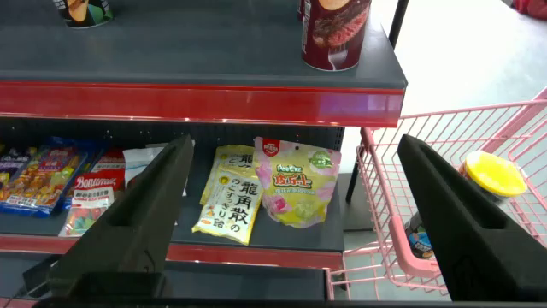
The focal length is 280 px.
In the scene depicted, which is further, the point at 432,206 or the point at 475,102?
the point at 475,102

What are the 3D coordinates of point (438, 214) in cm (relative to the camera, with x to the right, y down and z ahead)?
(5.7, 2.0, 9.6)

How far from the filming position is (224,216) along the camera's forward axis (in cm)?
62.6

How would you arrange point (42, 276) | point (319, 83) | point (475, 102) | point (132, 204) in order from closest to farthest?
point (132, 204) → point (319, 83) → point (42, 276) → point (475, 102)

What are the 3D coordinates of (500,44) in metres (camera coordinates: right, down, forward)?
(1.823, -0.894, 2.213)

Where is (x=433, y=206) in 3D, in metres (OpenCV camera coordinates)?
(0.058, 0.018, 0.099)

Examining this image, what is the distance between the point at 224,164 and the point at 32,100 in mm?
442

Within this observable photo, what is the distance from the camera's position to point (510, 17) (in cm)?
243.5

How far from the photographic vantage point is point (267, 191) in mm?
589

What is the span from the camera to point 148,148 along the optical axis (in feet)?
2.31

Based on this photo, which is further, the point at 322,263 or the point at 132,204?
the point at 322,263

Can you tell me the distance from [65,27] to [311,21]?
37.8 centimetres

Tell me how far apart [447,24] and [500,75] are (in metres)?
0.76

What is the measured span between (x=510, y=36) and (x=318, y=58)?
288.6 centimetres

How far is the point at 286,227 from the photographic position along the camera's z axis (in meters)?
0.63

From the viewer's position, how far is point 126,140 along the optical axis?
795 mm

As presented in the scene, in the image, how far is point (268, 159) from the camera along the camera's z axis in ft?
1.82

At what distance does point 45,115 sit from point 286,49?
28.9 cm

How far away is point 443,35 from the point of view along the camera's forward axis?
231.2cm

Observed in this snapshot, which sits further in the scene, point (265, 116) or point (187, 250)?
point (187, 250)

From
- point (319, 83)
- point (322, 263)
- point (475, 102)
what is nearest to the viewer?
point (319, 83)

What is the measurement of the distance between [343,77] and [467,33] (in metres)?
2.73

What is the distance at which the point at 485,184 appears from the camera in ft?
1.12
